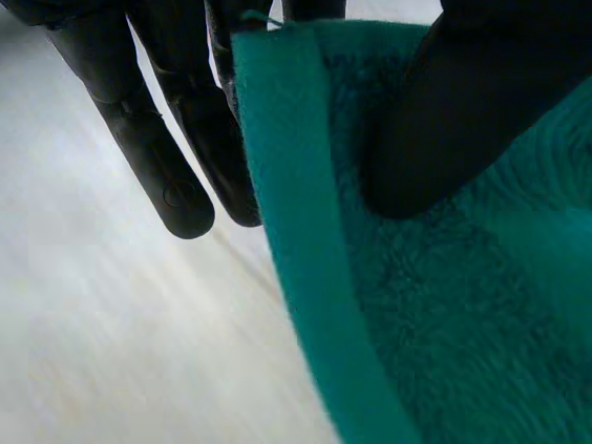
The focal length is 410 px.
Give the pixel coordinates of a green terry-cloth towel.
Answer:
(455, 323)

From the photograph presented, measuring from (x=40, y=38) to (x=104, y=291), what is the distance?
2.787ft

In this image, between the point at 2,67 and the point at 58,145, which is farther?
the point at 2,67

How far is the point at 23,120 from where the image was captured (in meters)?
0.893

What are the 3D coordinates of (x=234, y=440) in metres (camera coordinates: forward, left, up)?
(0.486, 0.074, -0.262)

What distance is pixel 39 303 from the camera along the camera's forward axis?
2.024 ft

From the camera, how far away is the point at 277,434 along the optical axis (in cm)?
48.7

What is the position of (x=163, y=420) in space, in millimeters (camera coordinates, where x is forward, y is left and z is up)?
(504, 165, -247)

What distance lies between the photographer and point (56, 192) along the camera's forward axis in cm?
75.6

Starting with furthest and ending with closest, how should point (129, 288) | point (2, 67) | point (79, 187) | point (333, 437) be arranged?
point (2, 67)
point (79, 187)
point (129, 288)
point (333, 437)

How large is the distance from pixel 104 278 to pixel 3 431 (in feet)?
0.748

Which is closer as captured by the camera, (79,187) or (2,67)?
(79,187)

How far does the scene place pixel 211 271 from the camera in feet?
2.074

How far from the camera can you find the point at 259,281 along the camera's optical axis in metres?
0.615

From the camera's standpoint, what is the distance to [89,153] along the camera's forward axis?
813 millimetres

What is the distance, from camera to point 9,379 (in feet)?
1.802

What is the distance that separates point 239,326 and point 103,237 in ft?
0.959

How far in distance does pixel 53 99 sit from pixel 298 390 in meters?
0.849
